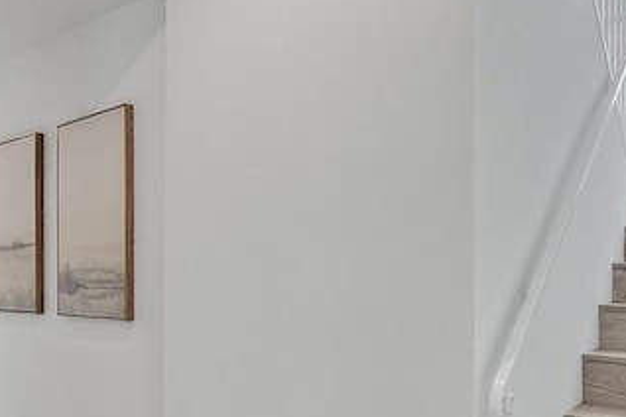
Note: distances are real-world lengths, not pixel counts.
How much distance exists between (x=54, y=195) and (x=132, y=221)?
70cm

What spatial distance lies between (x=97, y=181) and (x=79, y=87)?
0.51 m

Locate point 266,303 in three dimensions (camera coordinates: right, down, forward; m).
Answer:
(-0.13, 0.30, 1.82)

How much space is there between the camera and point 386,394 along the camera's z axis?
146 cm

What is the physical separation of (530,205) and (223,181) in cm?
100

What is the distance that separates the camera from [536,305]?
1.57m

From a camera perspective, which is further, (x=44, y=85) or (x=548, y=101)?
(x=44, y=85)

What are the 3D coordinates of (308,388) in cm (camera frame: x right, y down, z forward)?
(-1, 52, 165)

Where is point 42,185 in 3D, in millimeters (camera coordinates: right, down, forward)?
(-1249, -86, 3087)

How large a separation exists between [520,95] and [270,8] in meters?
0.82

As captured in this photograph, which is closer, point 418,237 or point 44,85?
point 418,237

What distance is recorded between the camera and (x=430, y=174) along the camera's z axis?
1.44 metres

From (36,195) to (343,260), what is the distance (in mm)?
2023

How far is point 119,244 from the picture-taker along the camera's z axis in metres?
2.52

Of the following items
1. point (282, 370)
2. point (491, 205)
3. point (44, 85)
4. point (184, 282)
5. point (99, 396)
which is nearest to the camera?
point (491, 205)

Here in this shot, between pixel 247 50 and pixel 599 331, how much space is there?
1737 millimetres

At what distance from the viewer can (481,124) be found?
141 centimetres

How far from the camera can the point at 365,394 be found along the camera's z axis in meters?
1.51

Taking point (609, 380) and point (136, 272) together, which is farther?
point (136, 272)

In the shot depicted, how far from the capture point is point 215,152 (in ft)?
6.78

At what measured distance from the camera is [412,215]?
4.80 ft

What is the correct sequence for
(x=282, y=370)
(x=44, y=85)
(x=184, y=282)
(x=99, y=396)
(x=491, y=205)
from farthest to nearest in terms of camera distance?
(x=44, y=85)
(x=99, y=396)
(x=184, y=282)
(x=282, y=370)
(x=491, y=205)

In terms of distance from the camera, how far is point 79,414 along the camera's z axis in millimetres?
2715
